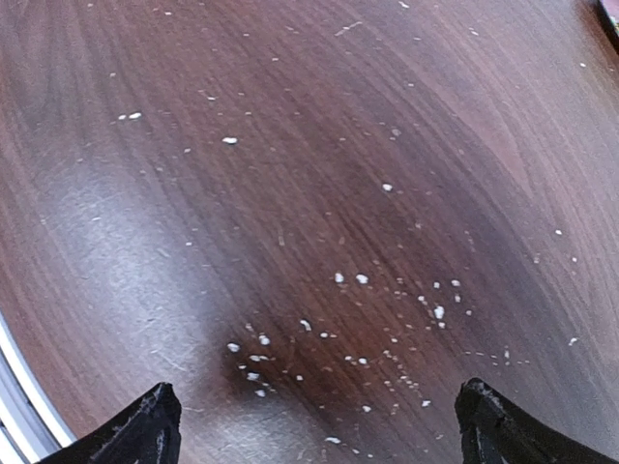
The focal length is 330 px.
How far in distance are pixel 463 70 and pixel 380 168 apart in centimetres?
8.4

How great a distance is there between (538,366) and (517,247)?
0.07m

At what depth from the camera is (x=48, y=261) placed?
12.1 cm

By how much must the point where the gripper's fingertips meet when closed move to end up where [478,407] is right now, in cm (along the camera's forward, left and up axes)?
(-1.4, -4.6, 0.2)

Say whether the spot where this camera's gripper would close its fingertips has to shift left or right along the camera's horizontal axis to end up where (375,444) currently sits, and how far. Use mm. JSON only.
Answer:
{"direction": "right", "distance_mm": 27}

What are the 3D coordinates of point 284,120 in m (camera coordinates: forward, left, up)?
(0.141, 0.013, 0.049)

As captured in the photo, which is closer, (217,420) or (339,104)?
(217,420)

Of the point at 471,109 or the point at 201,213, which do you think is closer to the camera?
the point at 201,213

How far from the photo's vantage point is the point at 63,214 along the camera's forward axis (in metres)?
0.12

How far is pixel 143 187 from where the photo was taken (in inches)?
5.15

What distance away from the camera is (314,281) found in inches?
5.28

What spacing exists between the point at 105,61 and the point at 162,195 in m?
0.09

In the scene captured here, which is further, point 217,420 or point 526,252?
point 526,252

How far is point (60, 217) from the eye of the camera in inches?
4.88

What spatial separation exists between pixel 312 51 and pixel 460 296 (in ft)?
0.45

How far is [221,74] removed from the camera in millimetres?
141

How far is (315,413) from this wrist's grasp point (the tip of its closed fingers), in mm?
43

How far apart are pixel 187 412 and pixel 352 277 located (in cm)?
9.4

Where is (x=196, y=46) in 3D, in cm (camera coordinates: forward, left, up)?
(14.1, 5.9, 9.3)

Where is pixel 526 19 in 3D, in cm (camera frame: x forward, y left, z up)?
(17.2, -15.6, 15.5)

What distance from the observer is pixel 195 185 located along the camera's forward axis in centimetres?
13.3

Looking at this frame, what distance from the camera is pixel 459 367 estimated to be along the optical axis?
5.36 inches

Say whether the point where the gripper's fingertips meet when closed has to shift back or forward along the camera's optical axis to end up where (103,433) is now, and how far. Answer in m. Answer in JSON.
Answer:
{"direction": "back", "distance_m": 0.034}

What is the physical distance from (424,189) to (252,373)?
0.11m

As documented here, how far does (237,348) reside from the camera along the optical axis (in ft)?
0.42
